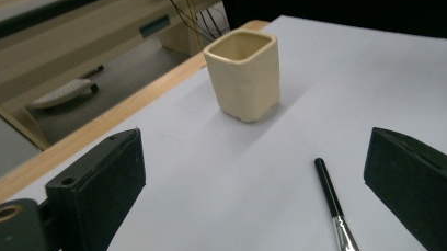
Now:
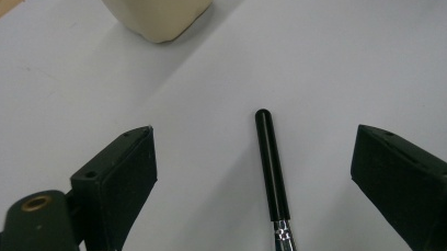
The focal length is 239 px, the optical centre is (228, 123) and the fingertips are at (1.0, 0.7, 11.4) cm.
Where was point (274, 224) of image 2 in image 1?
[335, 219]
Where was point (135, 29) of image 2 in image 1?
[232, 113]
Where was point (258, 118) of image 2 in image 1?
[316, 163]
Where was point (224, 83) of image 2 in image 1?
[291, 145]
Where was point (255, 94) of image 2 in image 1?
[312, 151]
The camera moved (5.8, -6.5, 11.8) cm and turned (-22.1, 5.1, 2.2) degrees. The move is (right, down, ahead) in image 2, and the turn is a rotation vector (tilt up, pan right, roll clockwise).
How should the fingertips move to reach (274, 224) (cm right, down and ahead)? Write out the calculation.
Same point in image 1: (335, 219)
Lens distortion: small
Corrected for the turn = (335, 219) rotated by (22.1, -5.1, -2.2) degrees = (305, 117)
Shift in y = 117 − 224 = -107 px
Pixels from centre = 117 − 123 = -6 px
Depth = (focal length × move down − pixels from centre × move ahead) ÷ shift = (239 × (-6.5) − (-6) × 11.8) ÷ (-107) = (-1553.5 − (-70.8)) ÷ (-107) = -1482.7 ÷ (-107) = 13.9 cm
Right of the camera = (x − centre x) × depth ÷ focal length = (274 − 228) × 13.9 ÷ 239 = 2.7 cm
Down from the camera = (y − centre y) × depth ÷ focal length = (224 − 123) × 13.9 ÷ 239 = 5.9 cm
From the fingertips = (right, down, depth) − fingertips = (2.7, 5.9, 13.9) − (1.0, 0.7, 11.4) = (1.7, 5.2, 2.5) cm
If I closed now, would that point be between the fingertips? no
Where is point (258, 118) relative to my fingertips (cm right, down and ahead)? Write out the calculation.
Same point in image 1: (316, 163)
Lens distortion: small
Corrected for the turn = (316, 163) rotated by (22.1, -5.1, -2.2) degrees = (293, 67)
Shift in y = 67 − 118 = -51 px
Pixels from centre = 67 − 123 = -56 px
Depth = (focal length × move down − pixels from centre × move ahead) ÷ shift = (239 × (-6.5) − (-56) × 11.8) ÷ (-51) = (-1553.5 − (-660.8)) ÷ (-51) = -892.7 ÷ (-51) = 17.5 cm
Right of the camera = (x − centre x) × depth ÷ focal length = (258 − 228) × 17.5 ÷ 239 = 2.2 cm
Down from the camera = (y − centre y) × depth ÷ focal length = (118 − 123) × 17.5 ÷ 239 = -0.4 cm
From the fingertips = (right, down, depth) − fingertips = (2.2, -0.4, 17.5) − (1.0, 0.7, 11.4) = (1.2, -1.1, 6.1) cm
If I closed now, would that point be between the fingertips? no
